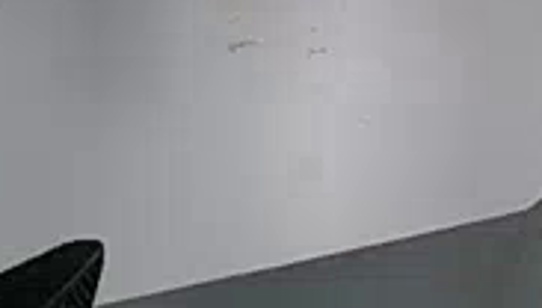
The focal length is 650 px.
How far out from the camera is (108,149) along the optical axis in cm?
32.6

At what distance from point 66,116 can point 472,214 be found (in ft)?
1.04

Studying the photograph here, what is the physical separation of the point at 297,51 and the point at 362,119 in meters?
0.07

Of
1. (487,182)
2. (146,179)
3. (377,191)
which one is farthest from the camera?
(487,182)

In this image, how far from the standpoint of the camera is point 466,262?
6.670 ft

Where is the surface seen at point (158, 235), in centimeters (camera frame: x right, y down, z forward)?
(-5.8, 4.2, 35.8)

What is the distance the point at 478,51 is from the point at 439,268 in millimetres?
1637

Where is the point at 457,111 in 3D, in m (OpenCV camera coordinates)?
(0.133, -0.030, 0.444)

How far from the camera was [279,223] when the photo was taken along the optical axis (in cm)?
39.7

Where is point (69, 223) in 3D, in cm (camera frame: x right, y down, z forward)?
(-9.5, 3.2, 33.0)

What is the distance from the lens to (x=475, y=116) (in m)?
0.46

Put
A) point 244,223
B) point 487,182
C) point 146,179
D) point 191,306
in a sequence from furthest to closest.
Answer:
point 191,306 → point 487,182 → point 244,223 → point 146,179

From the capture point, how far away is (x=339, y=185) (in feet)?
1.35

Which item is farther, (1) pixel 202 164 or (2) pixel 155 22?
(1) pixel 202 164

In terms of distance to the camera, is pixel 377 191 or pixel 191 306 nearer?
pixel 377 191

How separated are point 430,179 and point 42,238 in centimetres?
25.6

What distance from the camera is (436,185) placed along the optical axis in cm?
46.1

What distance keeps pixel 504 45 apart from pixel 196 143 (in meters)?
0.24

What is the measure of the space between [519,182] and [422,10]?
19.7 cm

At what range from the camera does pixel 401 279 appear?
6.232 feet

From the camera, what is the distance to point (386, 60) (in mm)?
395

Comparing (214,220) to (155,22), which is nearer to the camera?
(155,22)

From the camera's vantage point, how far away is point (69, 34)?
0.973ft
